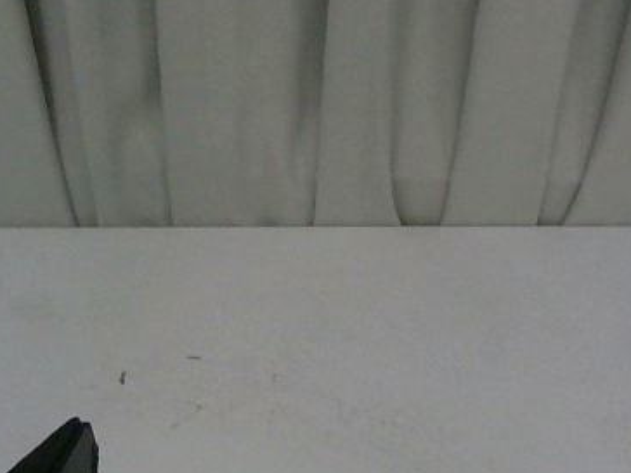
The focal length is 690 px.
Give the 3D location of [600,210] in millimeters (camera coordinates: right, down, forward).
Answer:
(266, -24, 656)

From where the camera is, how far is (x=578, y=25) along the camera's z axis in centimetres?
57.7

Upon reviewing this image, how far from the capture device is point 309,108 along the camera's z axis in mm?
608

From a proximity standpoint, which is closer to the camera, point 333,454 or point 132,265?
point 333,454

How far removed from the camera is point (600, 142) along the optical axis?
625mm

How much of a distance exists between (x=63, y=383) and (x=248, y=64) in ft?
0.96

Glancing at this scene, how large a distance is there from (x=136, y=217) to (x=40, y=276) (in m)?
0.10

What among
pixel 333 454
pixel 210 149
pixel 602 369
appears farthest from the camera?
pixel 210 149

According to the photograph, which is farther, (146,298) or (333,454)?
(146,298)

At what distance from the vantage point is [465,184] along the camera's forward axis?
638 mm

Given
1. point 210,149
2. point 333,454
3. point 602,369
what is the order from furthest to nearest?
point 210,149
point 602,369
point 333,454

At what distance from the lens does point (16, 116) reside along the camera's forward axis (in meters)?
0.59

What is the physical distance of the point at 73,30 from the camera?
1.809ft

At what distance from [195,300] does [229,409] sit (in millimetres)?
145

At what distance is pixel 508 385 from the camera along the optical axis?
49.6 cm

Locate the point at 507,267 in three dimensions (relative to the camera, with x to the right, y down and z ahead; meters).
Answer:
(0.180, 0.030, 0.656)

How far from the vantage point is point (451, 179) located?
63.8cm

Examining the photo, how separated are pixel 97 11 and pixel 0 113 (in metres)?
0.13

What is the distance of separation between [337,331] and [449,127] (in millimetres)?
212

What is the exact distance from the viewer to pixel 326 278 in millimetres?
634

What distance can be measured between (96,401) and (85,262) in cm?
21.0

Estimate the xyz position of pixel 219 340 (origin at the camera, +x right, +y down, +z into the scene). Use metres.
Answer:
(-0.076, 0.082, 0.539)

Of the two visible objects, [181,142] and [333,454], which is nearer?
[333,454]
